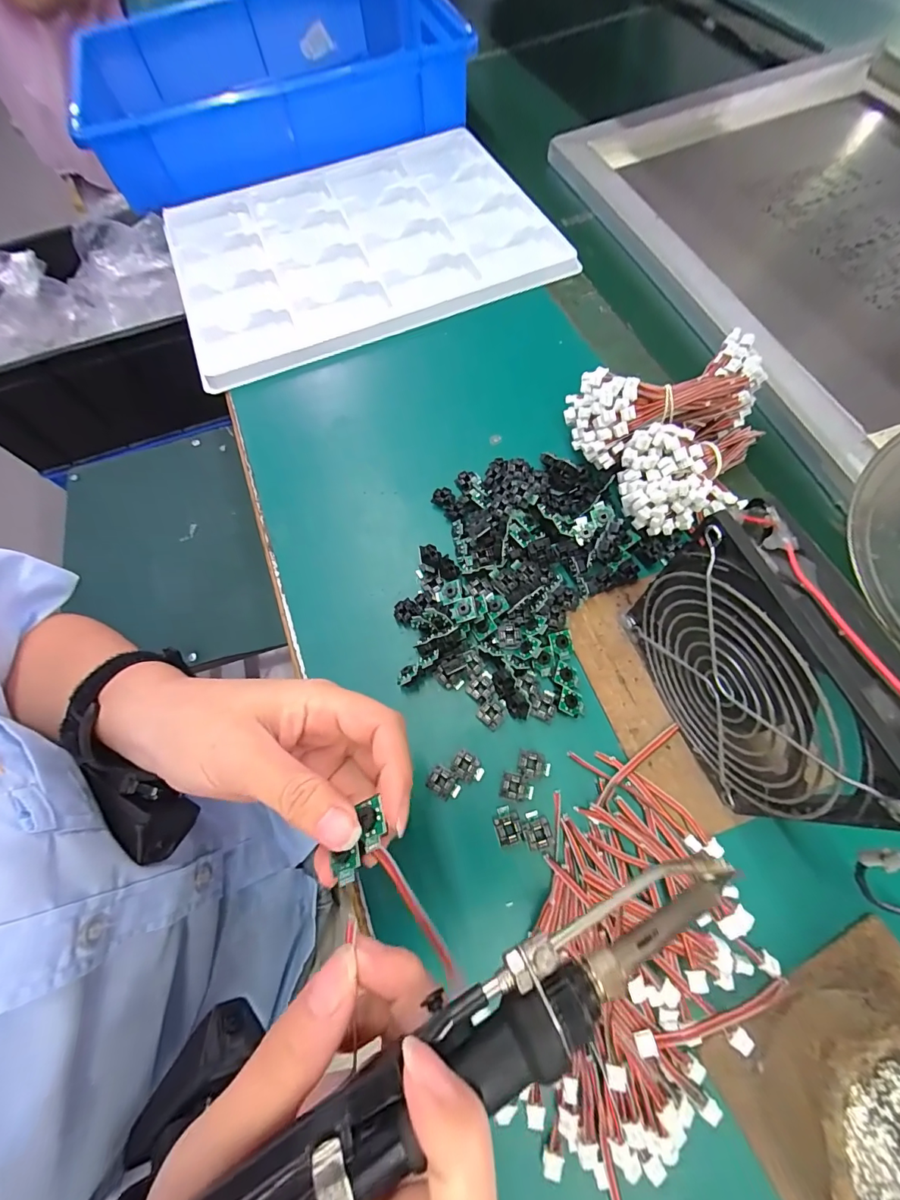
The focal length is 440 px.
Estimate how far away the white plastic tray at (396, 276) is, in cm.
45.8
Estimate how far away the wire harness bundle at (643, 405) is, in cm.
31.3
